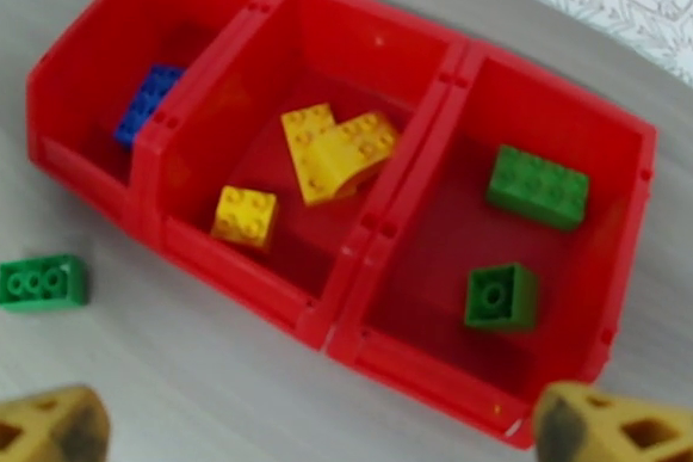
(1) If the camera image were accidentally flipped horizontally once, which side of the gripper would the long green studded plastic brick at [37, 283] be on, right or left?
1. right
2. left
Solution: 1
(2) Quick one: tapping the green lego at [533, 188] to move it farther from the long green studded plastic brick at [37, 283]. right or left side, as seen in the image?
1. left
2. right
Solution: 1
(3) Starting above the yellow lego at [246, 213], does the gripper need to move left in the image to reach the green lego at [533, 188]?
1. no
2. yes
Solution: 1
(4) If objects were handed over in order from the top of the image to the bottom, which of the green lego at [533, 188] or the long green studded plastic brick at [37, 283] would be handed over first?
1. the green lego
2. the long green studded plastic brick
Solution: 1
